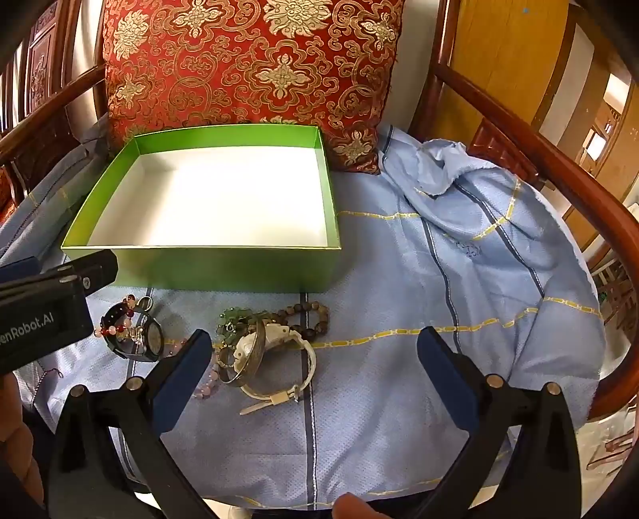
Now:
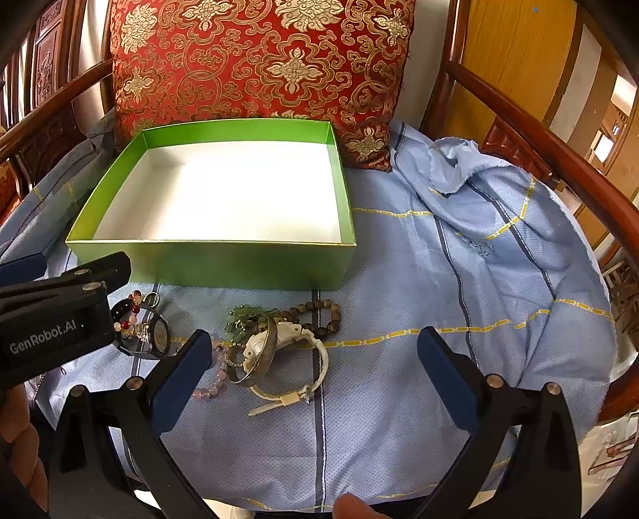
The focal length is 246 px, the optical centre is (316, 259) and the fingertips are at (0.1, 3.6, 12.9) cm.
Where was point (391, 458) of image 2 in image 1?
[381, 455]
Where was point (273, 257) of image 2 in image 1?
[262, 261]
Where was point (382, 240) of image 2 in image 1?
[369, 242]
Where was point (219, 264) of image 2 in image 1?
[209, 269]
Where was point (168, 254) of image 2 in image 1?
[160, 259]
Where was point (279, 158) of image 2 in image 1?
[268, 163]
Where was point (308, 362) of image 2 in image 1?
[296, 362]
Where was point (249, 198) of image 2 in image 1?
[238, 203]
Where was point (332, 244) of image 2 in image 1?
[318, 248]
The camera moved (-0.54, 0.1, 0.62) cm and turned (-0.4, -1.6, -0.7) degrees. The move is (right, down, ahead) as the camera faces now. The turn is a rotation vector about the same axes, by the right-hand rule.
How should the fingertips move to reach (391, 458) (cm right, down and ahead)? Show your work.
Same point in image 1: (381, 455)
Lens distortion: too large to triangulate
Estimated depth ~ 14.4 cm
Right of the camera ~ 6.2 cm
Down from the camera ~ 16.1 cm
Offset = (right, down, depth) - fingertips = (6.2, 16.1, 14.4) - (0.1, 3.6, 12.9) = (6.1, 12.5, 1.5) cm
Between the fingers? no
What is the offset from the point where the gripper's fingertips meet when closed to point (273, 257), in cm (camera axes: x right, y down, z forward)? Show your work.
Same point in image 1: (262, 261)
Lens distortion: small
Without the rotation = (262, 261) rotated by (0.4, 1.6, 0.7) degrees = (269, 259)
Disparity in x = 269 - 273 = -4 px, too small to triangulate
Estimated depth ~ 18.2 cm
Right of the camera = (x - centre x) * depth / focal length = (273 - 316) * 18.2 / 246 = -3.2 cm
Down from the camera = (y - centre y) * depth / focal length = (257 - 259) * 18.2 / 246 = -0.1 cm
Offset = (right, down, depth) - fingertips = (-3.2, -0.1, 18.2) - (0.1, 3.6, 12.9) = (-3.3, -3.7, 5.3) cm
Between the fingers? no
